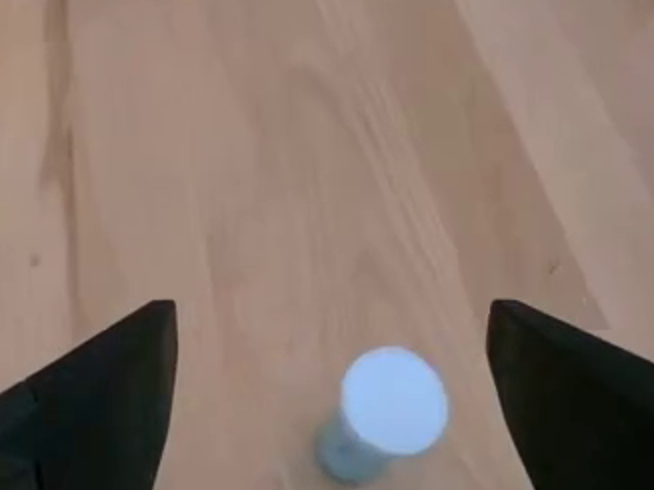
the white cap at pixel column 393, row 387 - width:
0.026 metres.
the white cap at pixel column 393, row 387 observed depth:
0.158 metres.
